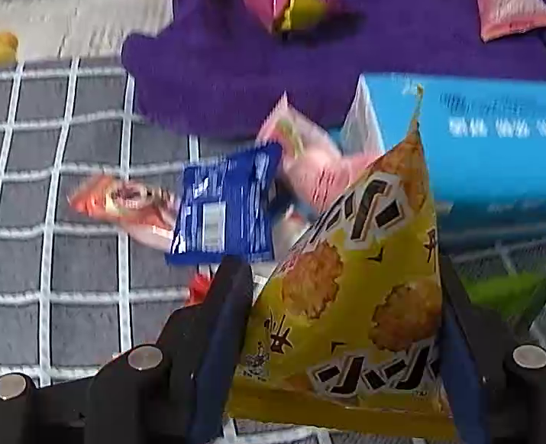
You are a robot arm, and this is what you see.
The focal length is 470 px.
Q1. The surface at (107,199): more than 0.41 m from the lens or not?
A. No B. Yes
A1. A

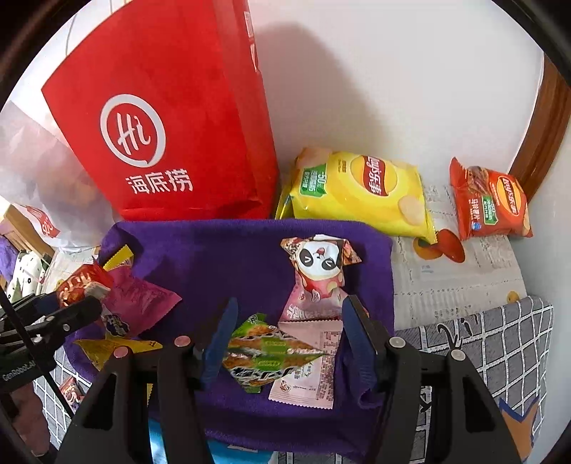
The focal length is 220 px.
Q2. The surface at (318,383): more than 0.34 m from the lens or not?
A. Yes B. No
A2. B

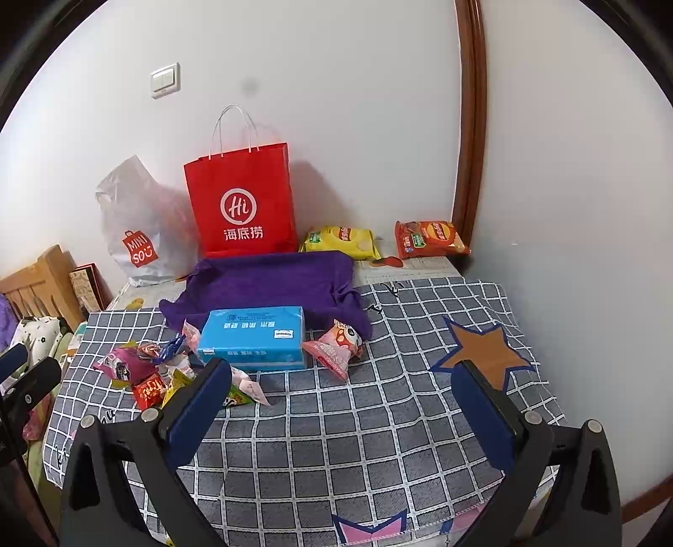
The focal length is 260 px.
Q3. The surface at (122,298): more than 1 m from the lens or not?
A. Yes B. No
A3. B

